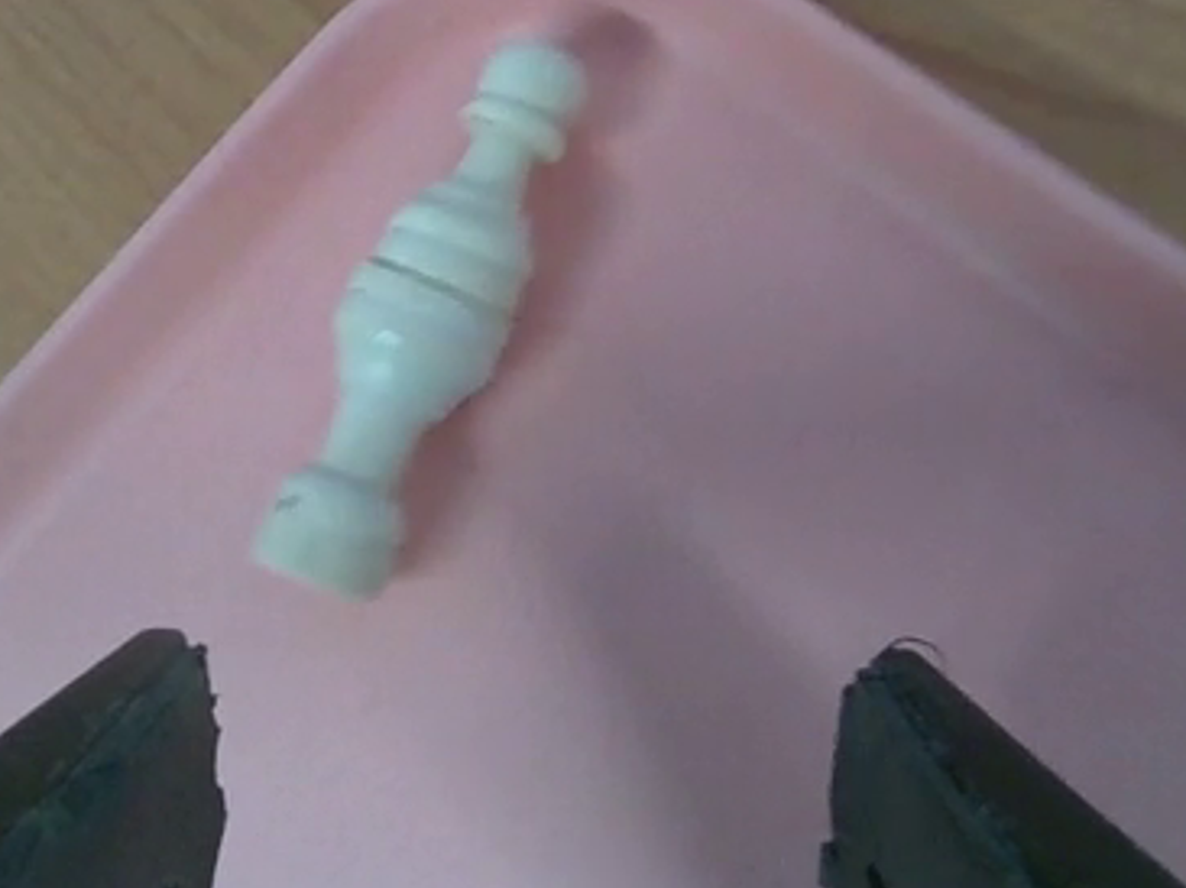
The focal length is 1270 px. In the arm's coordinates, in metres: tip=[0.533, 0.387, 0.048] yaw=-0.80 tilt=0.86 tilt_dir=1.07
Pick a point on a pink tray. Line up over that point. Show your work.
Pink tray: at (850, 387)
Where the gripper would land: (628, 720)
Error right in the image ~ 0.022 m
Error up in the image ~ 0.030 m
Image right, in the arm's axes = (cos(yaw), sin(yaw)) = (cos(-0.80), sin(-0.80)) = (0.697, -0.717)
Image up, in the arm's axes = (-sin(yaw), cos(yaw)) = (0.717, 0.697)
Move = error right * image right + error up * image up = 0.022 * (0.697, -0.717) + 0.030 * (0.717, 0.697) = (0.037, 0.005) m
New position = tip + move = (0.533, 0.387) + (0.037, 0.005) = (0.570, 0.392) m
Distance to move = sqrt(0.037**2 + 0.005**2) = 0.037 m
Lined up to begin with (within 0.02 m)? 0.037 >= 0.02, so no
